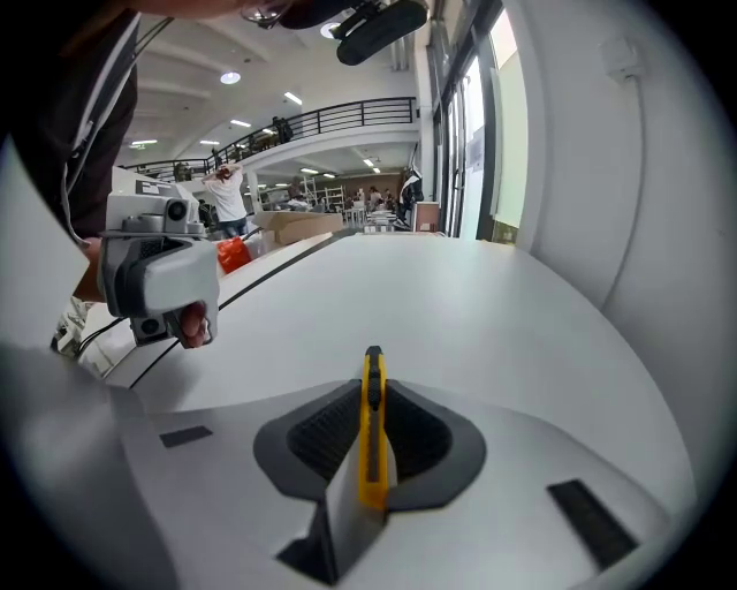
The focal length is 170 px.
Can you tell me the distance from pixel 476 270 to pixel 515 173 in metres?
1.236

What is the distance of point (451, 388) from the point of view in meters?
0.130

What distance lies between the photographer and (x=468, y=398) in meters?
0.121

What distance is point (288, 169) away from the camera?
15.658 ft

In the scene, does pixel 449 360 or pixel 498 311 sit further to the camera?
pixel 498 311

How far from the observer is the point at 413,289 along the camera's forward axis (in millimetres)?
272

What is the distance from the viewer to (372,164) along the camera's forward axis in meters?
4.651

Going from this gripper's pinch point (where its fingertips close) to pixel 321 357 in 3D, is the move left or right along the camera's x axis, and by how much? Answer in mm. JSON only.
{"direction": "left", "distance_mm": 42}

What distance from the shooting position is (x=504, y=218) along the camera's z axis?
1085 mm

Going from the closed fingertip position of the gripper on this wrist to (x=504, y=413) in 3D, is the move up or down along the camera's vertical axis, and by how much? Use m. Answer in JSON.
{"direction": "down", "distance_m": 0.040}

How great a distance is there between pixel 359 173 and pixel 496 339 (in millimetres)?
6184

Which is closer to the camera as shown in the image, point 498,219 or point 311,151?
point 498,219

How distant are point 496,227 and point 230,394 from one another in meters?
1.765

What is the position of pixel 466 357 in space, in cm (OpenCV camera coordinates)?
(9.5, 6.0, 15.5)

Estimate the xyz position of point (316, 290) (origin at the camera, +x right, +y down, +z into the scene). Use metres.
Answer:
(-0.089, -0.009, 0.276)

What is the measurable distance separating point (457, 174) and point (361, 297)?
2.419 metres

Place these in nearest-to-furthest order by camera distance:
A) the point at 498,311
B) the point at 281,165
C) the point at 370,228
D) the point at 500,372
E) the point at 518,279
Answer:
the point at 500,372, the point at 498,311, the point at 518,279, the point at 370,228, the point at 281,165

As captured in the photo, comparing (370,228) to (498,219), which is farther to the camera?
(370,228)

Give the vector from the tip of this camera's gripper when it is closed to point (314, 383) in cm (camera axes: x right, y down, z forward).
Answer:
(-4.2, 2.3, 3.4)

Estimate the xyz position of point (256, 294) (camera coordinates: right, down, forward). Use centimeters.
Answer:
(-19.9, -0.4, 27.1)

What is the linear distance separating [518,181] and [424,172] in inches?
118.12

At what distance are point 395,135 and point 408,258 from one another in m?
5.319

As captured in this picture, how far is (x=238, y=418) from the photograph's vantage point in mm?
105

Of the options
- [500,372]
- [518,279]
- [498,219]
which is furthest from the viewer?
[498,219]

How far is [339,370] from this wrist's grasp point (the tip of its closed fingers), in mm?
53

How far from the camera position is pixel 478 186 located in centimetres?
142.4

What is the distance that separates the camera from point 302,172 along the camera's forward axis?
190.17 inches
